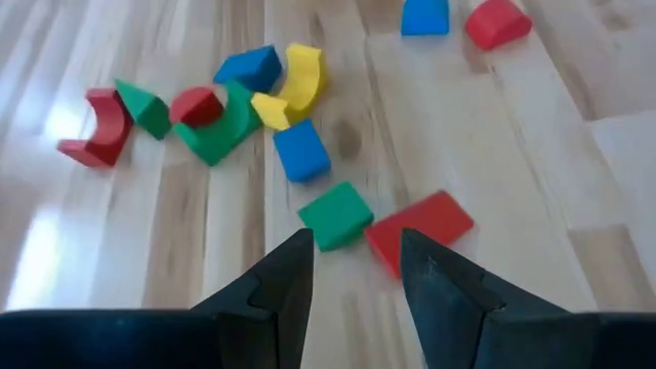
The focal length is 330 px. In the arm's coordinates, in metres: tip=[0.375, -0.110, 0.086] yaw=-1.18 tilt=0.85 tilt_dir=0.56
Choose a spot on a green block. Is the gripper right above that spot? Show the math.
Green block: at (338, 215)
Going straight down, the gripper lands at: (380, 296)
Gap right in the picture ≈ -0.020 m
Gap up in the picture ≈ 0.043 m
Picture right, in the arm's axes = (cos(yaw), sin(yaw)) = (cos(-1.18), sin(-1.18)) = (0.381, -0.925)
Picture up, in the arm's axes = (-sin(yaw), cos(yaw)) = (0.925, 0.381)
Move = gap right × picture right + gap up × picture up = -0.020 × (0.381, -0.925) + 0.043 × (0.925, 0.381) = (0.032, 0.035) m
New position = tip + move = (0.375, -0.110) + (0.032, 0.035) = (0.407, -0.075) m
Distance to move = √(0.032² + 0.035²) = 0.047 m
Lined up (within 0.02 m)? 0.047 ≥ 0.02, so no
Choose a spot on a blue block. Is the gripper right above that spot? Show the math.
Blue block: at (253, 67)
Going straight down, the gripper lands at: (380, 296)
Gap right in the picture ≈ -0.085 m
Gap up in the picture ≈ 0.172 m
Picture right, in the arm's axes = (cos(yaw), sin(yaw)) = (cos(-1.18), sin(-1.18)) = (0.381, -0.925)
Picture up, in the arm's axes = (-sin(yaw), cos(yaw)) = (0.925, 0.381)
Move = gap right × picture right + gap up × picture up = -0.085 × (0.381, -0.925) + 0.172 × (0.925, 0.381) = (0.127, 0.144) m
New position = tip + move = (0.375, -0.110) + (0.127, 0.144) = (0.502, 0.034) m
Distance to move = √(0.127² + 0.144²) = 0.192 m
Lined up (within 0.02 m)? 0.192 ≥ 0.02, so no
